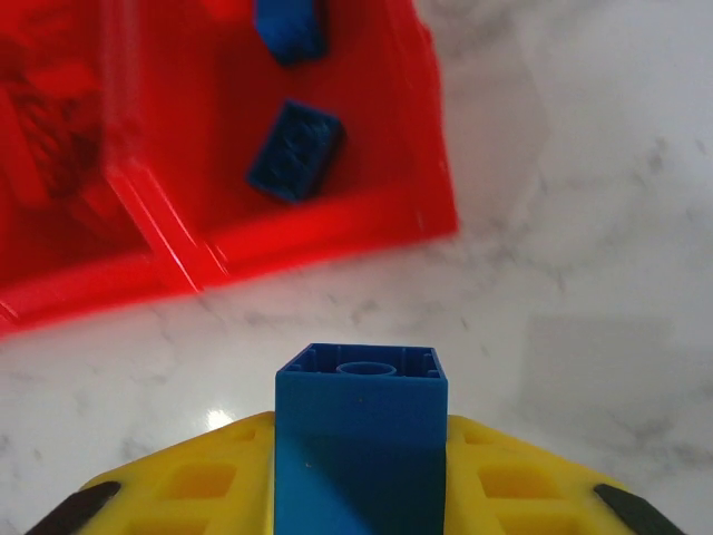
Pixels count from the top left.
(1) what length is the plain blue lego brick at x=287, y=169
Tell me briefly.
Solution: Roughly 4.6 centimeters.
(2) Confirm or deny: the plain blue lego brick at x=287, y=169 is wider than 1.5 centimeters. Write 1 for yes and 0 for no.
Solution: 1
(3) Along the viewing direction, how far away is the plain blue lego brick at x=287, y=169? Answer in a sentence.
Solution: I'd estimate 21.6 centimeters.
